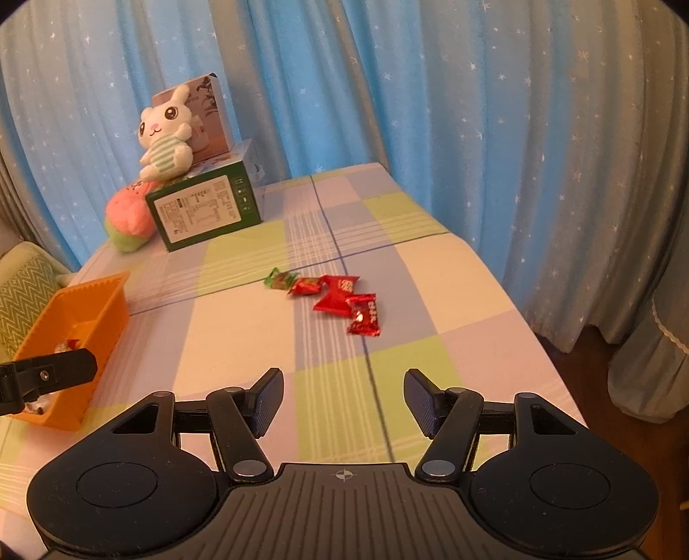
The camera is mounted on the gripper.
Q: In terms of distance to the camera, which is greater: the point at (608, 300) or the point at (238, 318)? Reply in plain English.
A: Of the point at (608, 300) and the point at (238, 318), the one farther from the camera is the point at (608, 300).
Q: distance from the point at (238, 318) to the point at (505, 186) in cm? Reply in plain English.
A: The segment joining the point at (238, 318) and the point at (505, 186) has a length of 81.7 centimetres.
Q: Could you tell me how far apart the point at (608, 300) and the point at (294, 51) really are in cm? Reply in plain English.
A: The actual distance between the point at (608, 300) and the point at (294, 51) is close to 141.9 centimetres.
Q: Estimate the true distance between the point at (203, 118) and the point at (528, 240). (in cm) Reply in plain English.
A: As the crow flies, the point at (203, 118) to the point at (528, 240) is 99.3 centimetres.
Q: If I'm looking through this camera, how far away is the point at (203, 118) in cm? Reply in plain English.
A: Relative to the camera, the point at (203, 118) sits at a depth of 55.4 centimetres.
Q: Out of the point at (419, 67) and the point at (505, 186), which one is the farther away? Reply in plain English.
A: In terms of distance to the camera, between the point at (419, 67) and the point at (505, 186) the larger belongs to the point at (505, 186).
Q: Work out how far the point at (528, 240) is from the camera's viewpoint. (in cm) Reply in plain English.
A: The depth of the point at (528, 240) is 92.6 centimetres.
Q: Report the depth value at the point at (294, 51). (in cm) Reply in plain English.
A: The point at (294, 51) is at a depth of 65.0 centimetres.
